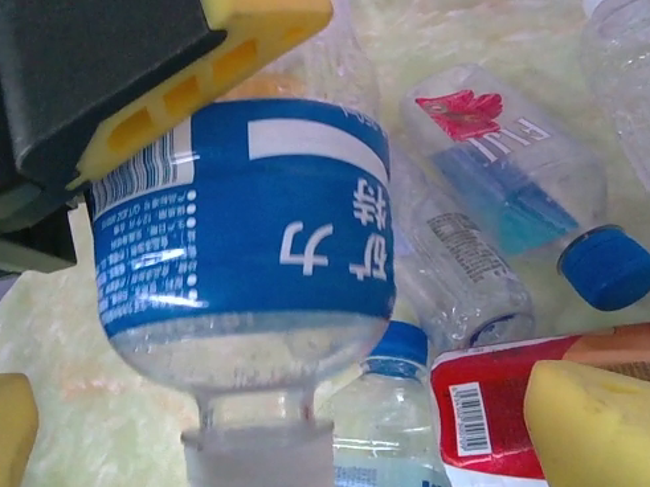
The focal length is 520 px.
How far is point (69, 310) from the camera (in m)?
0.510
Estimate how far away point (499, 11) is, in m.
0.382
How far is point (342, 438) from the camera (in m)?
0.215
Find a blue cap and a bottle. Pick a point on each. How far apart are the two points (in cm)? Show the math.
Blue cap: at (608, 269), depth ≈ 20.2 cm
Bottle: at (532, 187), depth ≈ 22.7 cm
Difference in the image plane ≈ 3.7 cm
Depth difference = 22.7 - 20.2 = 2.5 cm
Distance = sqrt(difference in the image plane^2 + depth difference^2) = sqrt(3.7^2 + 2.5^2) = 4.5 cm
